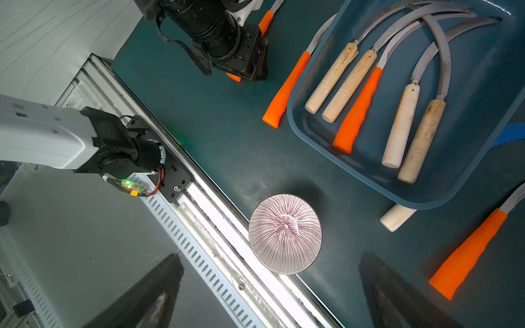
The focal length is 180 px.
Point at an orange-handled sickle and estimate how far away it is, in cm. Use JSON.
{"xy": [349, 130], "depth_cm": 30.3}
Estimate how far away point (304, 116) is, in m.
0.33
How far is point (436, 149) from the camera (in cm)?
29.3
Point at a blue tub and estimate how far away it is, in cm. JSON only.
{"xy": [452, 162], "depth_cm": 25.6}
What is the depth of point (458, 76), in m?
0.30
